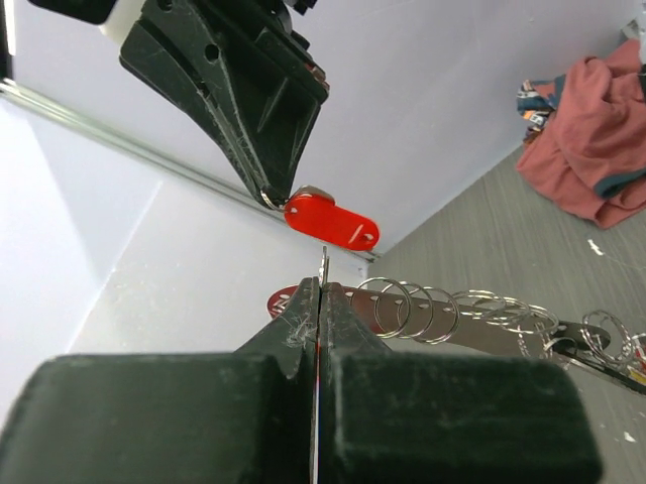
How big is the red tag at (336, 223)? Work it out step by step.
True span ~ 4.7 cm
Endpoints: (285, 204), (378, 239)
Apparent span = sqrt((378 - 285)**2 + (239 - 204)**2) = 99 px
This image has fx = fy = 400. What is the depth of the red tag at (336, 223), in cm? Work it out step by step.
Distance = focal length * true span / apparent span = 400 * 4.7 / 99 = 19.0 cm
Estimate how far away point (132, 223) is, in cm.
83.2
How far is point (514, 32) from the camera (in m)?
0.647
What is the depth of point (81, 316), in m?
0.695
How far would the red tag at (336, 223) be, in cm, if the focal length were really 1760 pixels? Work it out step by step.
Distance = focal length * true span / apparent span = 1760 * 4.7 / 99 = 83.6 cm
